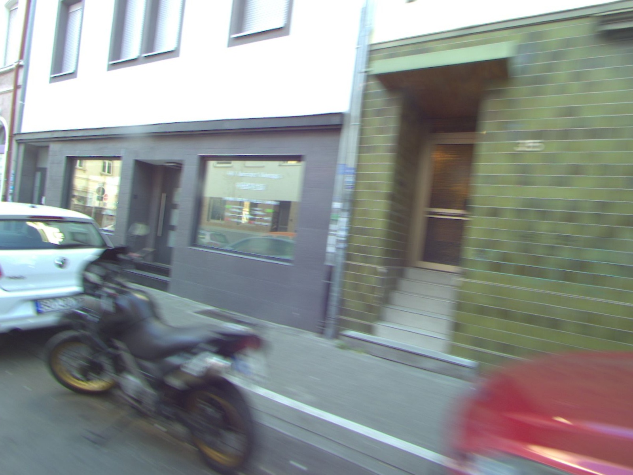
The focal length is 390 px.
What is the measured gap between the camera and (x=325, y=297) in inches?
218

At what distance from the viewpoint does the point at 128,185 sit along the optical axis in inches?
321

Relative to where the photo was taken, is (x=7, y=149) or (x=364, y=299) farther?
(x=7, y=149)

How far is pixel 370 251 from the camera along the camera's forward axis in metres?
5.42

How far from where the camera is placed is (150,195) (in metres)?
8.56

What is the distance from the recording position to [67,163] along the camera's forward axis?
31.3 feet

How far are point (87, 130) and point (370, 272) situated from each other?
767 centimetres

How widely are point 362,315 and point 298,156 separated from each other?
8.31ft

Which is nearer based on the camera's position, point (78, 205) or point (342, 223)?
point (342, 223)

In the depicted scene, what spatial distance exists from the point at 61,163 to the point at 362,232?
8289mm

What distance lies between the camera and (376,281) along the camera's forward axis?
5.33 metres

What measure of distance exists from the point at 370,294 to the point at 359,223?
979 millimetres

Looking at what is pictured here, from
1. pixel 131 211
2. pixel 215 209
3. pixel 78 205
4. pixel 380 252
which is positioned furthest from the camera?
pixel 78 205

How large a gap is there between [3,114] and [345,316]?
12.4 metres

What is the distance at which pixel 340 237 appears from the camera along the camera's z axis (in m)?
5.60

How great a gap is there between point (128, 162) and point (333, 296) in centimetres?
547

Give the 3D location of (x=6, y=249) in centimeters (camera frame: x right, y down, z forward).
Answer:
(-290, 11, 358)

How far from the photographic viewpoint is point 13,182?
35.3ft

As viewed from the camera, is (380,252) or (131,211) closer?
(380,252)

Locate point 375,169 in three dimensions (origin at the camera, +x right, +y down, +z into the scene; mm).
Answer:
(822, -897, 5457)

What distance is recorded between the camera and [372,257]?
5.39 metres

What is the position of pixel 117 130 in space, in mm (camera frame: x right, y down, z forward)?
(-4232, -2202, 8265)

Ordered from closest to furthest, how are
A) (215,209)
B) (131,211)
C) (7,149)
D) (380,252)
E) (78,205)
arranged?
(380,252) → (215,209) → (131,211) → (78,205) → (7,149)
